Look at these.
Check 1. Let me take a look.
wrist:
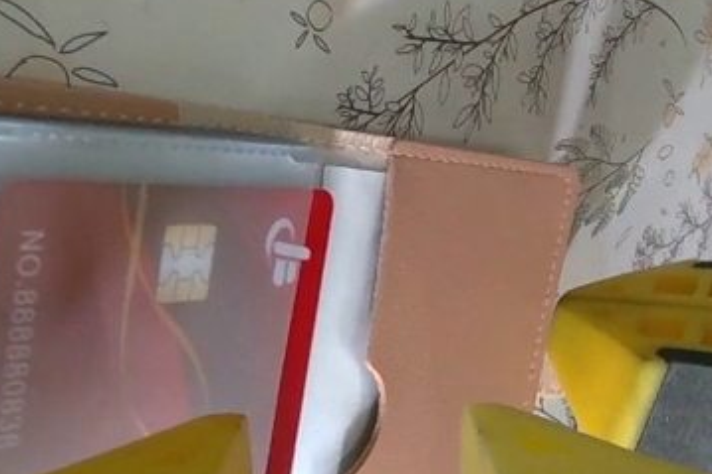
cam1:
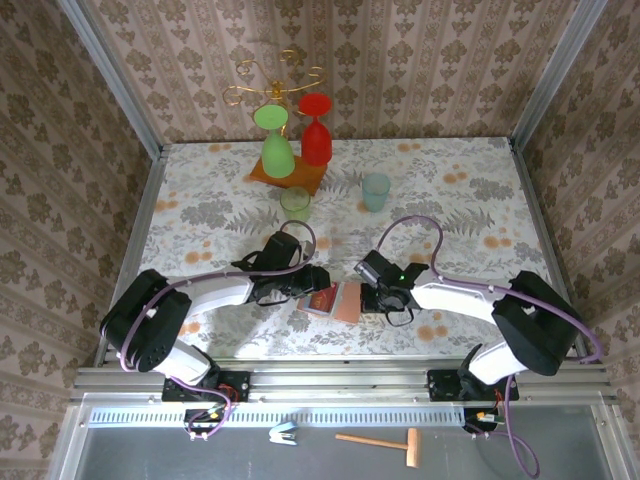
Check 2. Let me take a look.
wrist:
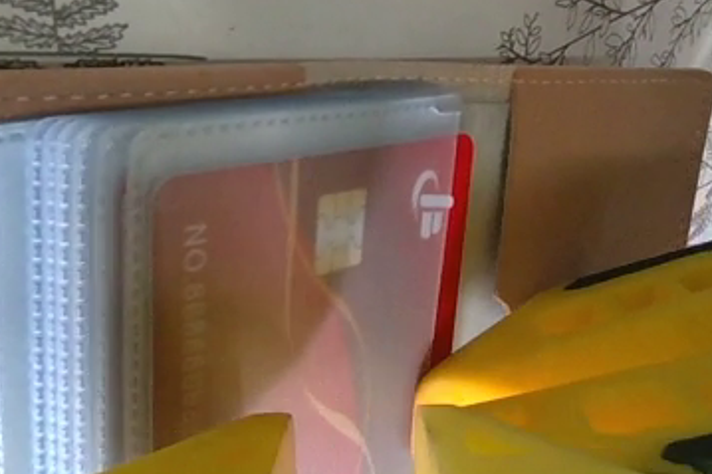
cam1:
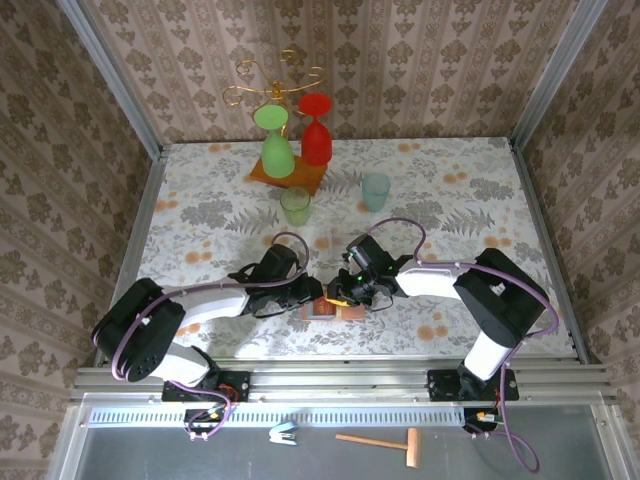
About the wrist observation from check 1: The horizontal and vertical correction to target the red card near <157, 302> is 1.1 in left and 0.3 in up.
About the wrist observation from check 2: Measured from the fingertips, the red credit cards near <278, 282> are 0.9 in away.
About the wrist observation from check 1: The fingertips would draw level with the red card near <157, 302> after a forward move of 0.8 in.
